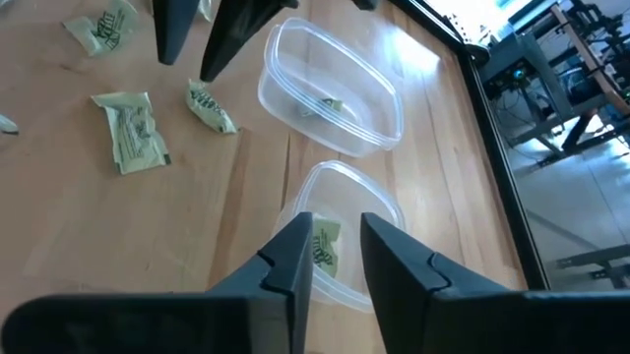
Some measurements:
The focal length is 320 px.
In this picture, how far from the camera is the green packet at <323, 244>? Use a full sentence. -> Seen from the camera, the green packet at <323, 244> lies at a depth of 22.4 centimetres.
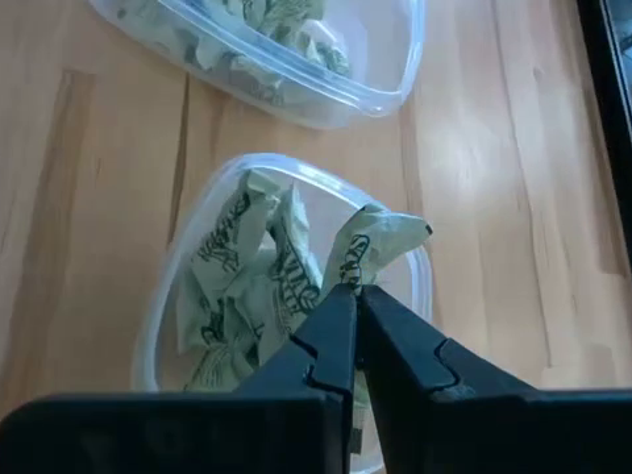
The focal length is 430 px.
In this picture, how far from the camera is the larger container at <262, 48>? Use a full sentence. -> Seen from the camera, the larger container at <262, 48> lies at a depth of 15.4 centimetres.
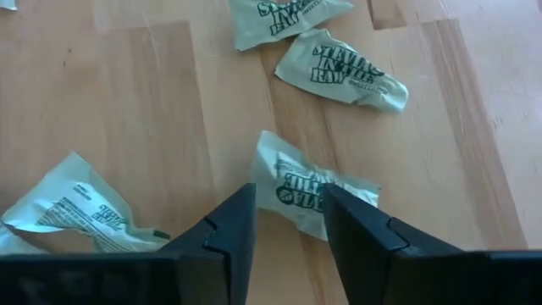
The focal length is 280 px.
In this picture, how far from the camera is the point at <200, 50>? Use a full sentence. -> Seen from the camera, the point at <200, 50> lies at a depth of 12.9 centimetres.
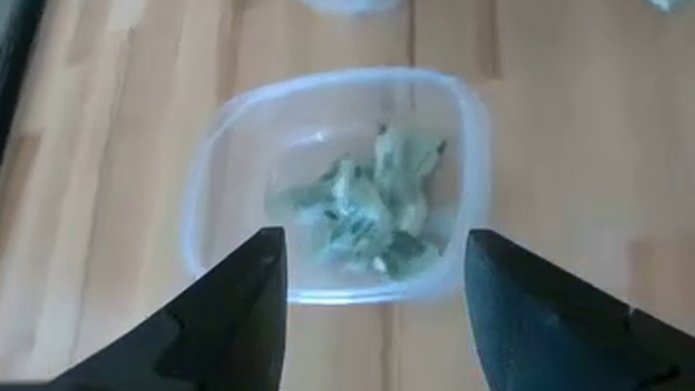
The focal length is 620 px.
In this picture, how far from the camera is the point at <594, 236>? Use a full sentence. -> Seen from the camera, the point at <594, 236> lies at a depth of 24.3 centimetres.
